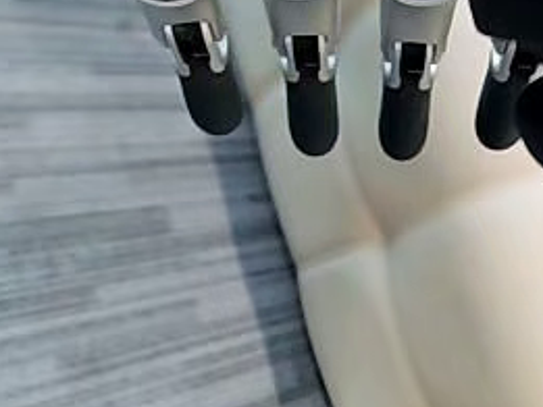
At what distance from the camera does the point at column 213, row 312 appear (centimeters)? Roughly is fine. Answer in JSON.
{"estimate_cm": 73}
At what distance from the camera does the point at column 404, row 17 appear (centimeters)? Roughly is fine. Answer in JSON.
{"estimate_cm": 15}
At what distance from the camera does the point at column 188, row 38 appear (centimeters)? Roughly is fine. Answer in JSON.
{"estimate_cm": 15}
At what distance from the camera does the point at column 204, row 67 appear (centimeters)? Roughly is fine. Answer in JSON.
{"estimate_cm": 16}
At what distance from the camera does the point at column 173, row 104 appear (centimeters)? Roughly is fine. Answer in JSON.
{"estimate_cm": 80}
At what distance from the camera does the point at column 26, row 347 appear (centimeters)? Roughly is fine. Answer in JSON.
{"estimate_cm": 64}
If you measured straight from the point at column 173, row 104 to the point at column 209, row 206 with a ruler, what would you get (centimeters)? Roughly is fine. Answer in JSON.
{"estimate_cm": 13}
